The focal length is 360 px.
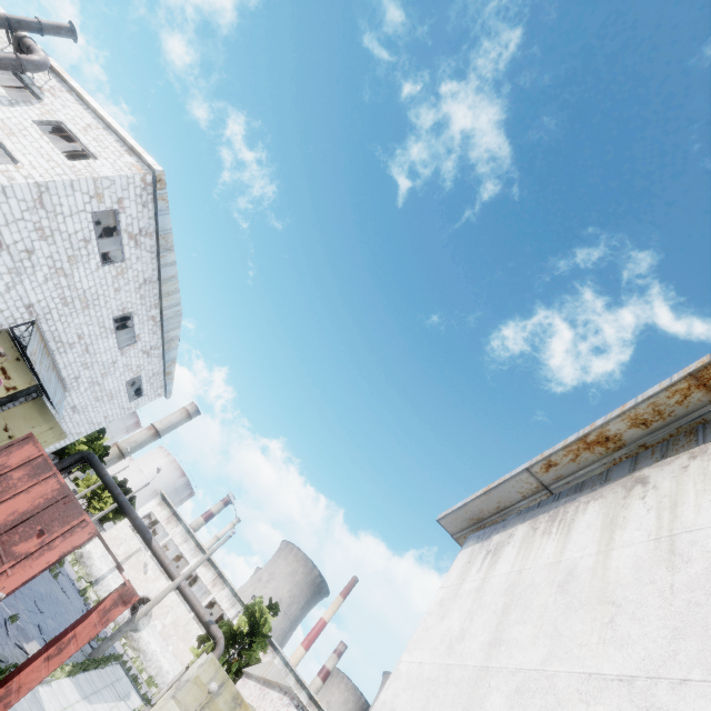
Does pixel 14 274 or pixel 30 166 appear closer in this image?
pixel 30 166

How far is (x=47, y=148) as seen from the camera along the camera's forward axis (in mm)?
13695

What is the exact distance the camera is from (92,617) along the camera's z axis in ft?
26.4

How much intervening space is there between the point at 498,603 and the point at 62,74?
25558 millimetres

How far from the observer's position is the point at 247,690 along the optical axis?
1764 centimetres

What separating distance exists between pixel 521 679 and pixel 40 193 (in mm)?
18399

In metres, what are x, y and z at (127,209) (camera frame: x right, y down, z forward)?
(-9.98, -6.39, 15.54)

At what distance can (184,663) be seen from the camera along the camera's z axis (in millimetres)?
35781

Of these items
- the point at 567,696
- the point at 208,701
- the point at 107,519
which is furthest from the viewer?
the point at 107,519

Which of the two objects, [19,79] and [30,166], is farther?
[19,79]

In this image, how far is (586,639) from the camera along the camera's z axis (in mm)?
3354

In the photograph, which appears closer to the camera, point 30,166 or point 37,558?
point 37,558

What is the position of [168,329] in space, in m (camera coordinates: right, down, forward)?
(-11.95, -1.67, 22.69)

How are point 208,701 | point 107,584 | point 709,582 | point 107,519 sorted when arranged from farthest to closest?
point 107,519, point 107,584, point 208,701, point 709,582

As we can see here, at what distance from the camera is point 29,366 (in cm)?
1753

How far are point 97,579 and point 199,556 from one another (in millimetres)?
9791

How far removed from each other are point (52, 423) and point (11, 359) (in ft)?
18.0

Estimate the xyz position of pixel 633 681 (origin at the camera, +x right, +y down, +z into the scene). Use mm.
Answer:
(2144, 2512, 2738)

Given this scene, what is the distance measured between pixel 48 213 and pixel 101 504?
5788 cm

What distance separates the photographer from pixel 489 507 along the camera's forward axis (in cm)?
688

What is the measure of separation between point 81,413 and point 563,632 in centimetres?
2769

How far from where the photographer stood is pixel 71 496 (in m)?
9.04

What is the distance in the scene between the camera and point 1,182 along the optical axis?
39.1 ft
